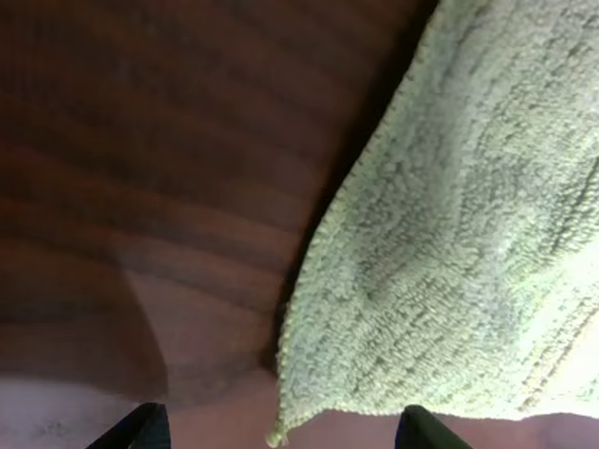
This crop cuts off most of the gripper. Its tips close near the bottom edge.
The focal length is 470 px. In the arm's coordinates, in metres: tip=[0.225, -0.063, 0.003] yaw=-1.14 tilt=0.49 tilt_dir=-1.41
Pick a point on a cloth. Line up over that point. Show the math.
Cloth: pixel (514, 291)
Going straight down, the gripper lands at: (237, 366)
Offset right in the picture ~ 0.083 m
Offset up in the picture ~ -0.001 m
Picture right, in the arm's axes = (cos(yaw), sin(yaw)) = (cos(-1.14), sin(-1.14)) = (0.418, -0.909)
Picture up, in the arm's axes = (-sin(yaw), cos(yaw)) = (0.909, 0.418)
Move = offset right * picture right + offset up * picture up = 0.083 * (0.418, -0.909) + (-0.001) * (0.909, 0.418) = (0.034, -0.076) m
New position = tip + move = (0.225, -0.063) + (0.034, -0.076) = (0.259, -0.139) m
Length of the move = sqrt(0.034**2 + (-0.076)**2) = 0.083 m
Lined up already (within 0.02 m)? 0.083 >= 0.02, so no
